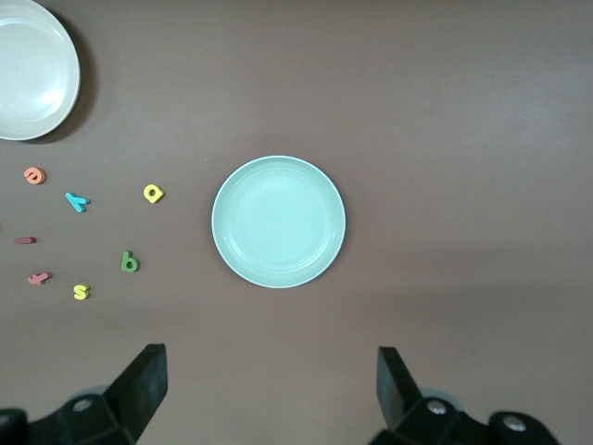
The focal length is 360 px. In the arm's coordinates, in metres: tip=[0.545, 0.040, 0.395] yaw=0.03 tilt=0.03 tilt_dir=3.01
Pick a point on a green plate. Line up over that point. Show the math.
Green plate: at (279, 215)
Going straight down, the gripper lands at: (296, 234)
Error right in the image ≈ -0.026 m
Error up in the image ≈ 0.030 m
Image right, in the arm's axes = (cos(yaw), sin(yaw)) = (cos(0.03), sin(0.03)) = (1.000, 0.030)
Image up, in the arm's axes = (-sin(yaw), cos(yaw)) = (-0.030, 1.000)
Move = error right × image right + error up × image up = -0.026 × (1.000, 0.030) + 0.030 × (-0.030, 1.000) = (-0.027, 0.029) m
Target = tip + move = (0.545, 0.040) + (-0.027, 0.029) = (0.518, 0.069) m
Length of the move = √((-0.027)² + 0.029²) = 0.040 m
Already lined up (within 0.02 m)? 0.040 ≥ 0.02, so no
